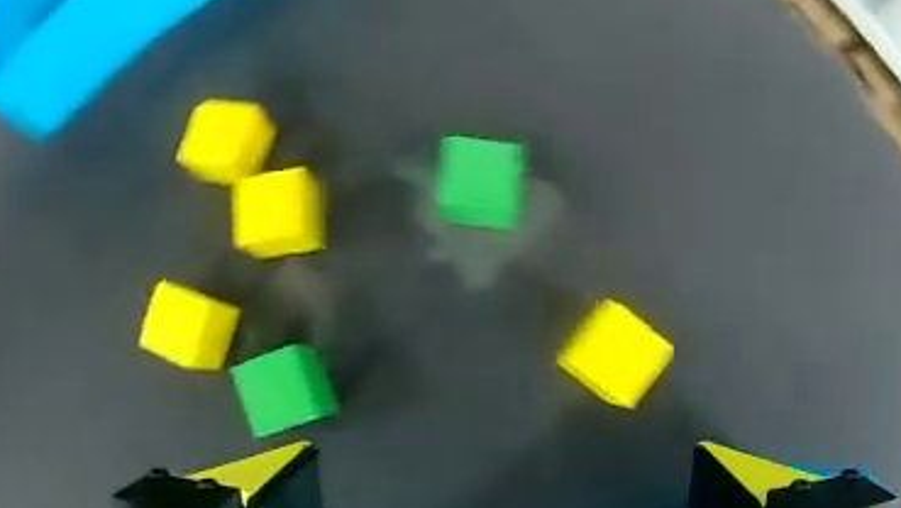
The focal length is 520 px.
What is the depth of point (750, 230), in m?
0.234
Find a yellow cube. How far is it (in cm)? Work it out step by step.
Location: (614, 355)
Opposite edges: (582, 328), (651, 382)
Size in pixels = √((651 − 582)² + (382 − 328)²) = 88 px
True size ≈ 3.4 cm
Depth = focal length × true size / size in pixels = 520 × 3.4 / 88 = 20.1 cm
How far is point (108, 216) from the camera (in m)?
0.215
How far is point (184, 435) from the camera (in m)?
0.197
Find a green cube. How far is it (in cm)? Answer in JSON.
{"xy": [282, 387], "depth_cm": 17.9}
